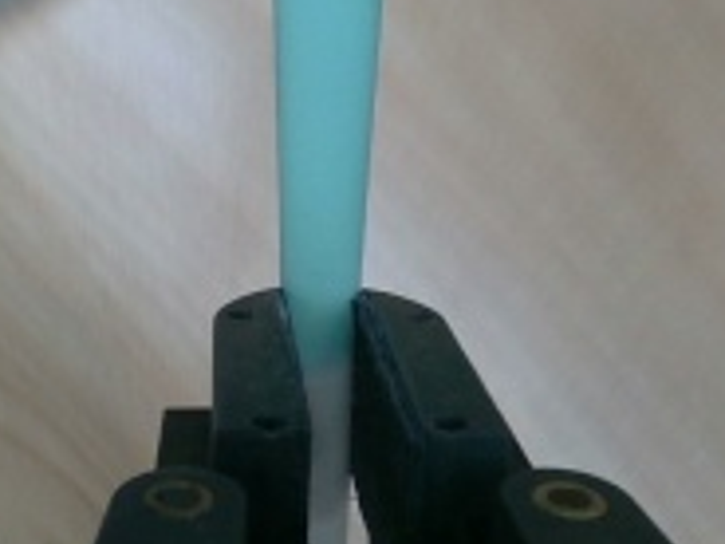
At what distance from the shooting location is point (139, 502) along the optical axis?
0.222 feet

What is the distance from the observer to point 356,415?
0.104 metres

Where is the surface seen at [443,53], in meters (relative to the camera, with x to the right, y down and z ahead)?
(0.017, -0.050, 0.201)

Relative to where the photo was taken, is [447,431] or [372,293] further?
[372,293]

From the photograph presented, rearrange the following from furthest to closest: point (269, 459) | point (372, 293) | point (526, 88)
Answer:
point (526, 88) → point (372, 293) → point (269, 459)

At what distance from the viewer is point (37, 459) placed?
0.576 ft

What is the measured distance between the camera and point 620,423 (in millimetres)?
199

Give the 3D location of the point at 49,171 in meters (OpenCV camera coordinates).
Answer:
(-0.069, -0.022, 0.182)

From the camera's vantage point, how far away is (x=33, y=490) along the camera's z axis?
17.5 cm

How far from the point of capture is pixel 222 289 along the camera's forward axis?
187 mm

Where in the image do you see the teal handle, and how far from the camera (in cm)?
(329,72), 8.6 cm

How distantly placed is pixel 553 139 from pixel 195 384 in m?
0.098

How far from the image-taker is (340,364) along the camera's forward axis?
4.30 inches

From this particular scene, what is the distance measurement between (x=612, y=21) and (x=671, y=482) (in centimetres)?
10.6

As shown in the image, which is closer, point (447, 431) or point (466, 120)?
point (447, 431)

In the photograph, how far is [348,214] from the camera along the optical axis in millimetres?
97

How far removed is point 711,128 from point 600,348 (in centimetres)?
5.8

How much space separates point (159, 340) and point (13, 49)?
7.3 cm
